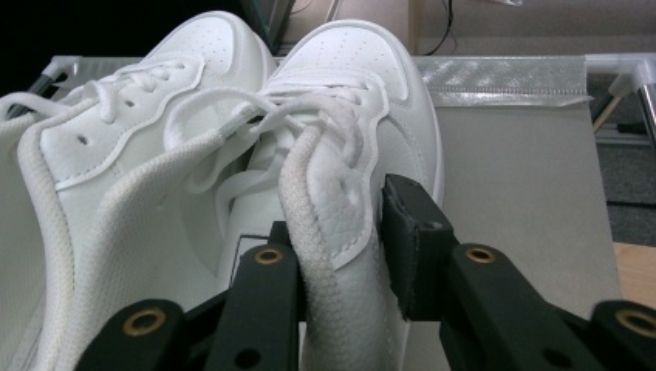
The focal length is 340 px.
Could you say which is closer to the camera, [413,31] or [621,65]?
[621,65]

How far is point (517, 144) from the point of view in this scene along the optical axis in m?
0.18

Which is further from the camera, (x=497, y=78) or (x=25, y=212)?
(x=497, y=78)

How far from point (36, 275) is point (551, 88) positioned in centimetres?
28.3

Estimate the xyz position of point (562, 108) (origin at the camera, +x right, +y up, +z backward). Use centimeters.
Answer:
(13.4, 4.4, -19.1)

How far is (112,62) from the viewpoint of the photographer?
31.3cm

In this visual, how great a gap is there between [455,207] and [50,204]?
16.8 cm

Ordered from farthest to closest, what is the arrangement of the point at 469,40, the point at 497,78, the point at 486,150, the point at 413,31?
the point at 469,40 → the point at 413,31 → the point at 497,78 → the point at 486,150

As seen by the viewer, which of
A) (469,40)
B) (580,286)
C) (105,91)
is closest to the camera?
(105,91)

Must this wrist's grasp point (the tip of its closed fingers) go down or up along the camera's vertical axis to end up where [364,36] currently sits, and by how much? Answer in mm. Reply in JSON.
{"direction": "up", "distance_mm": 87}

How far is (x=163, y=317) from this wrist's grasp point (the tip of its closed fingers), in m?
0.07

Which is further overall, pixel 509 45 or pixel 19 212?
pixel 509 45

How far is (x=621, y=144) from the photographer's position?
1021 millimetres

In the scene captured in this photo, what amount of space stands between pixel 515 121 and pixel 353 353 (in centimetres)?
17.3

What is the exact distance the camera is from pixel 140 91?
0.413ft

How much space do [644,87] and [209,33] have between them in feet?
0.82

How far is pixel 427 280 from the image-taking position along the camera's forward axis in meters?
0.08

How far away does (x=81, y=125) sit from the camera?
0.11 m

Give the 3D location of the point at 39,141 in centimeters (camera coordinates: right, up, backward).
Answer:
(-8.6, 1.3, -10.0)

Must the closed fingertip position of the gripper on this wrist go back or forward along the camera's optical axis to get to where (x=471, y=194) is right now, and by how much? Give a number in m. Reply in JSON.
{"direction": "forward", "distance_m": 0.065}

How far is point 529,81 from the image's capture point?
0.663ft

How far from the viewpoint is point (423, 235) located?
75 mm

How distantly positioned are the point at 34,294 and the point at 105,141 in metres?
0.09

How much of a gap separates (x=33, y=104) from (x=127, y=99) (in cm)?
3.9

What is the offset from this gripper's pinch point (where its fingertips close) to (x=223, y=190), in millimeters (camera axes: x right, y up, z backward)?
(-51, 4, -25)

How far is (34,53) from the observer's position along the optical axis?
801 mm

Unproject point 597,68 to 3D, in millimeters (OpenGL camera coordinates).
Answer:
(161, 69, -198)
